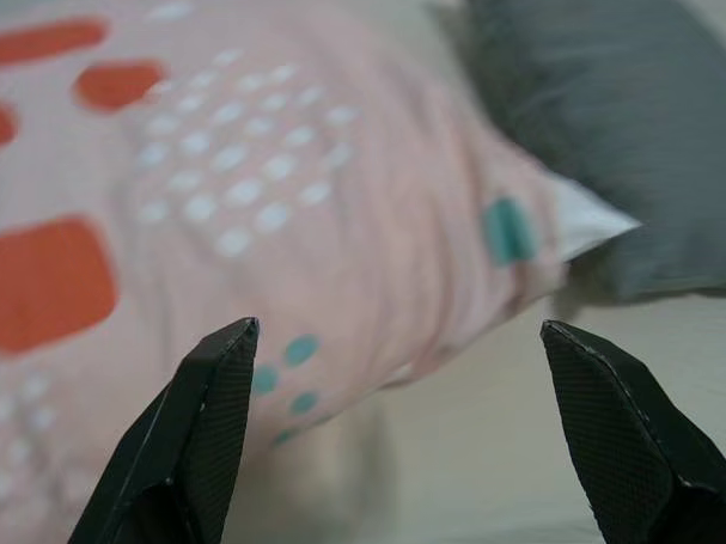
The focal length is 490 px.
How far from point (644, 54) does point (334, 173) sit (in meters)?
0.27

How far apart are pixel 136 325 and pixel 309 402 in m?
0.09

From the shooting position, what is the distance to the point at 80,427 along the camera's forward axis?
204 millimetres

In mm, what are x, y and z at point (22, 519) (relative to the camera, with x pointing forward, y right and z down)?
(199, -140, 101)

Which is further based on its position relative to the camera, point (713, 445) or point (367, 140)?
point (367, 140)

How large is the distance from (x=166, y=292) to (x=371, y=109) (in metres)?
0.14

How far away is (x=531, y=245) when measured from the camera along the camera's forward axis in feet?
0.81

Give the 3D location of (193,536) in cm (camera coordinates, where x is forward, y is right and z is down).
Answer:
(7.2, -2.5, 3.9)

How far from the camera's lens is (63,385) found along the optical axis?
20.3cm

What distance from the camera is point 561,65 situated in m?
0.36

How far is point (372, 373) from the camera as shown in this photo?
0.26 meters

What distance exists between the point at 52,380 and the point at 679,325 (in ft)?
1.40

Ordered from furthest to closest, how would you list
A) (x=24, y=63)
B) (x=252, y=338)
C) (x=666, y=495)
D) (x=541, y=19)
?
(x=541, y=19) > (x=24, y=63) > (x=252, y=338) > (x=666, y=495)

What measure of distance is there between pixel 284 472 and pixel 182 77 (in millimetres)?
237

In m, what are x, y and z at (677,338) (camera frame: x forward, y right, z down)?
(0.381, 0.249, 0.053)

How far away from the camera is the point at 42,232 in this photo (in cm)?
21.8

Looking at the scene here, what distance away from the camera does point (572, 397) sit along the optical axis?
99 mm

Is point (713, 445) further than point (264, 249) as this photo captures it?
No

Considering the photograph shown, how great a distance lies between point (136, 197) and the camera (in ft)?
0.76

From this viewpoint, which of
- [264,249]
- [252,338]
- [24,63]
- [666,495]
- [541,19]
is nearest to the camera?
[666,495]

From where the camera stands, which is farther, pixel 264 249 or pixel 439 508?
pixel 439 508

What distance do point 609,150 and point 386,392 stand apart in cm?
21.9

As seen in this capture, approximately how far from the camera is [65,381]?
0.20m
